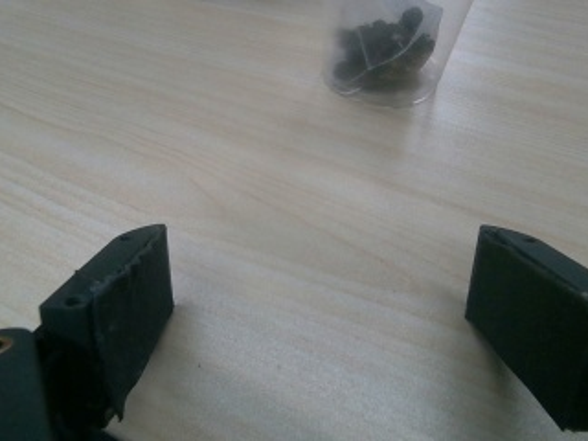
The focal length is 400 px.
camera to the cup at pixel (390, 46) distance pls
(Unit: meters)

~0.141 m

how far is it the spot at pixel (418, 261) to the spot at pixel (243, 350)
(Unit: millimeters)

~54 mm

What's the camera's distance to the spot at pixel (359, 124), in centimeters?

~15.3 cm

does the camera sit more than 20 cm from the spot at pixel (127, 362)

no

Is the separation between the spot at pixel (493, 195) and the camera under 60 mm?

no

